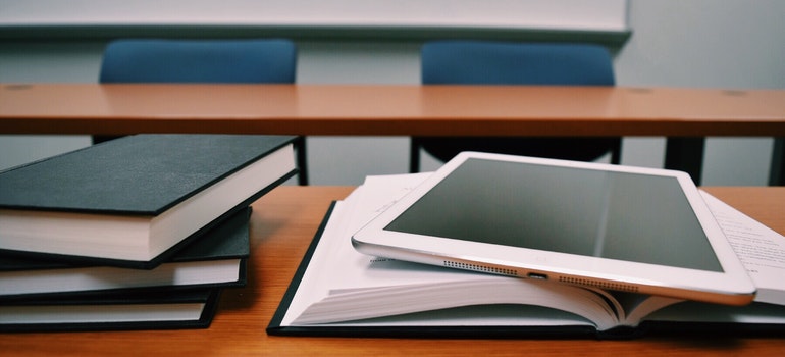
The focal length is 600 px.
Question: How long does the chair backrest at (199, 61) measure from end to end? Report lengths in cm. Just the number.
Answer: 37.1

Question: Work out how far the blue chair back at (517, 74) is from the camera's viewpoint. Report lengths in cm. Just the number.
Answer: 118.5

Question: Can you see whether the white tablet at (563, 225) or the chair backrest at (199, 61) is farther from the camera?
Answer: chair backrest

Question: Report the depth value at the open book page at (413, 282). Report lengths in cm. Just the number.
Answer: 28.6

